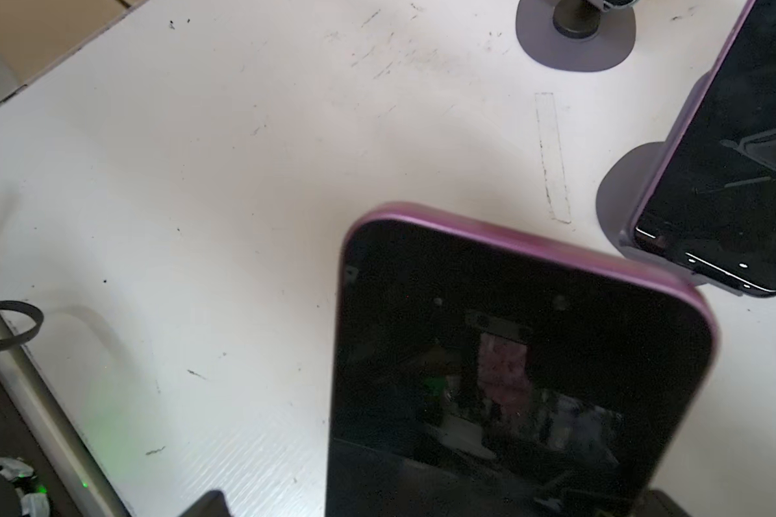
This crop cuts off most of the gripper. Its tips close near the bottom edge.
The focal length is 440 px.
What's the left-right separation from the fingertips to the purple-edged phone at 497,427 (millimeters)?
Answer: 15 mm right
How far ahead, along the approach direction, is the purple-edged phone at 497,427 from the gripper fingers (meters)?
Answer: 0.008 m
